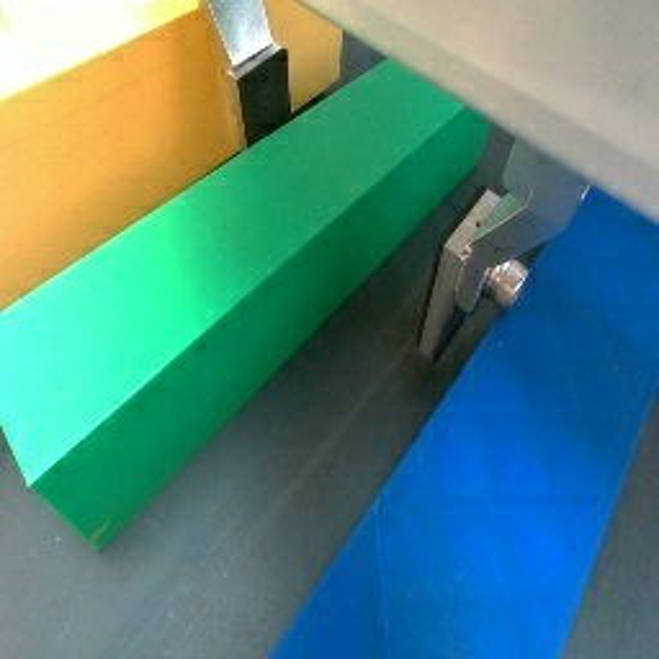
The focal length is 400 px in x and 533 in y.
how far away is point [516, 513] from the camera in this shot

I'd estimate 8.0 cm.

How far does point [539, 621] sit from point [109, 611]?

Just about 9.8 cm.

From where this photo was taken, how far away is point [539, 621]?

The camera is 7.2 cm from point [539, 621].

Quick one: point [109, 611] or point [531, 595], which is farther out from the camera?

I'd go with point [109, 611].

